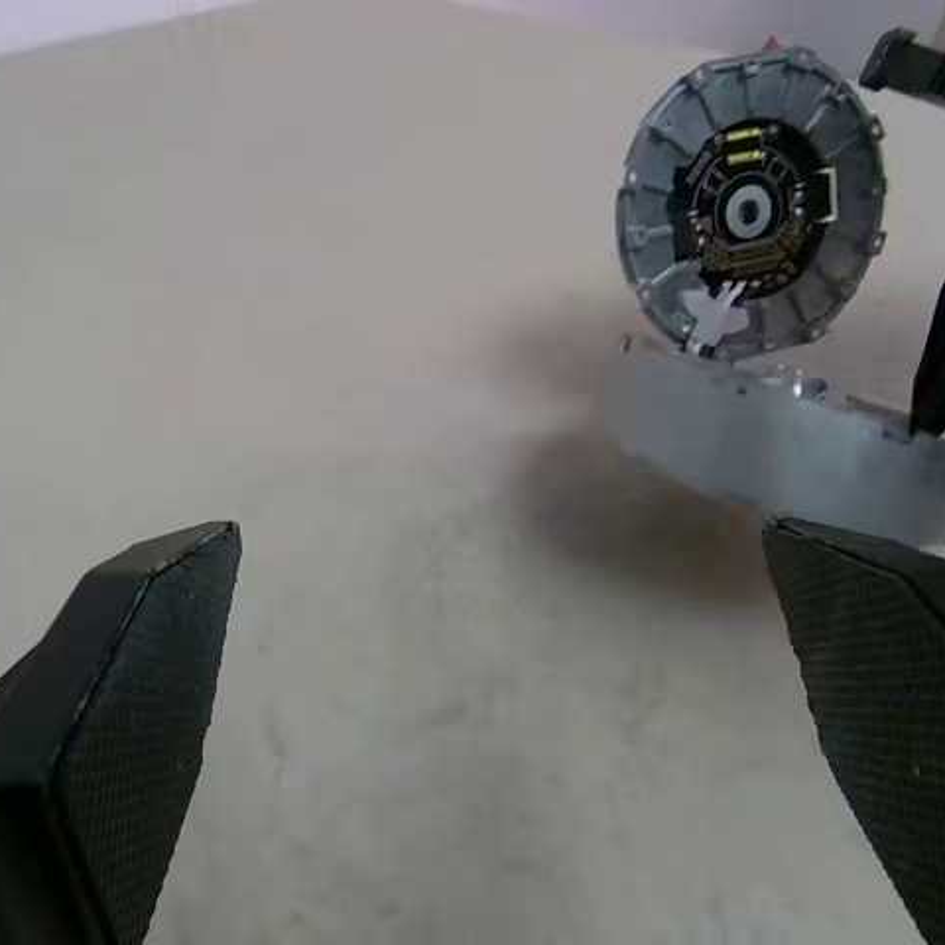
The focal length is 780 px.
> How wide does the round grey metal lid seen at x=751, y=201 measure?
Approx. 6.1cm.
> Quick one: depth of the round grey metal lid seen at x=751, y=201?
Approx. 18.6cm.
